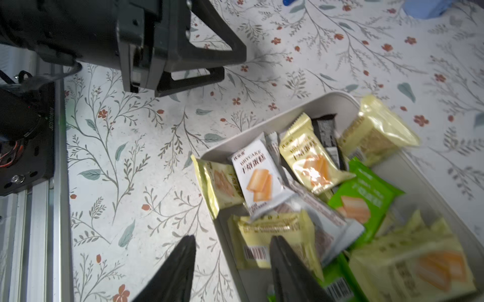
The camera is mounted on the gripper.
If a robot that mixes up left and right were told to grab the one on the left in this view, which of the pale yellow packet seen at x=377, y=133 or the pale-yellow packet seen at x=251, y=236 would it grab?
The pale yellow packet
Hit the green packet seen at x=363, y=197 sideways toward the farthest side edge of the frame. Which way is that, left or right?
Left
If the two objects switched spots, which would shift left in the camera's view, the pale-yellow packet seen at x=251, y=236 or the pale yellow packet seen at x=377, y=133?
The pale yellow packet
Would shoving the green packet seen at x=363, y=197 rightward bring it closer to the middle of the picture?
No
